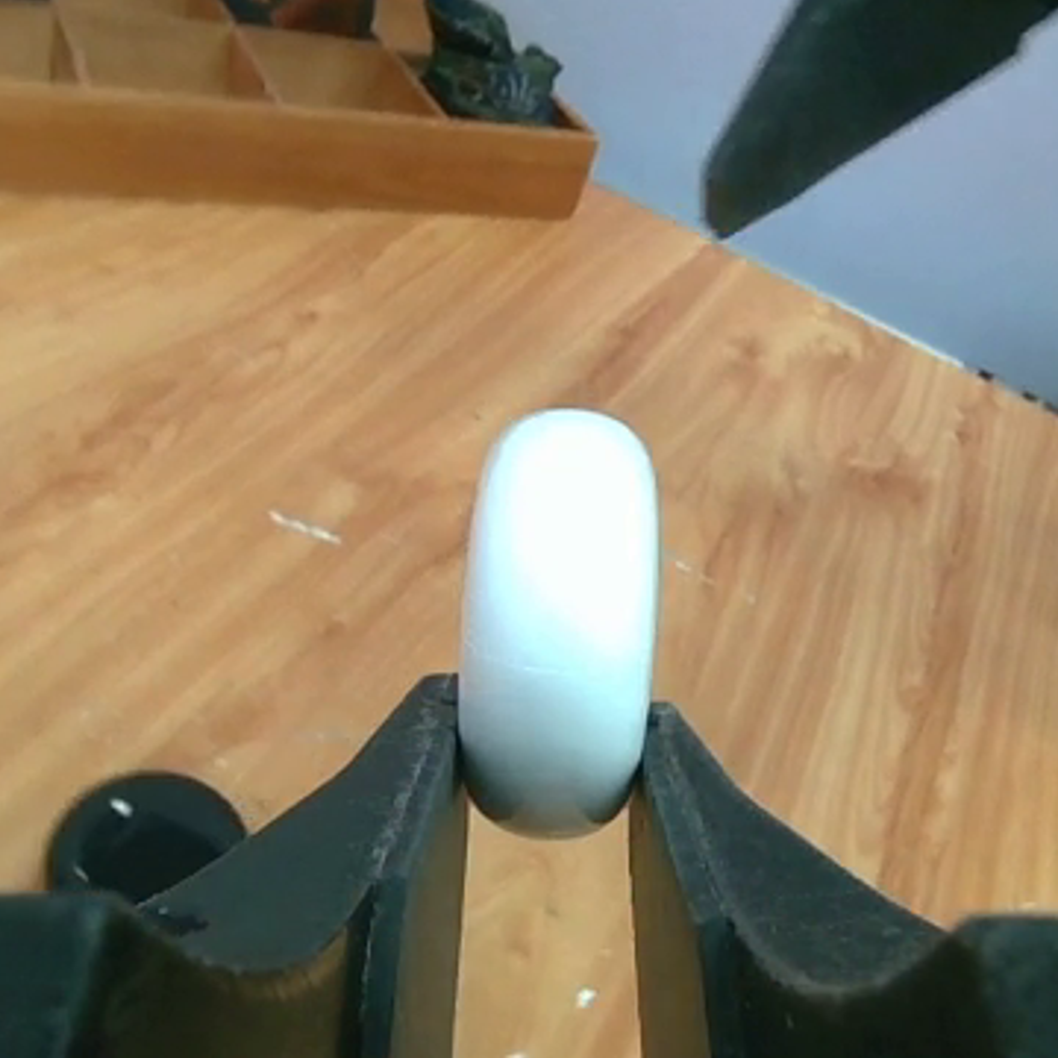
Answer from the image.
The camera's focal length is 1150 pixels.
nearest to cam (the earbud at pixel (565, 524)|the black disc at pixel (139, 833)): earbud
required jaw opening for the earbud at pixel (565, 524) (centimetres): 1.9
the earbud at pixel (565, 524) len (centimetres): 4.6
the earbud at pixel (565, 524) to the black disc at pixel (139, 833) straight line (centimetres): 20.4
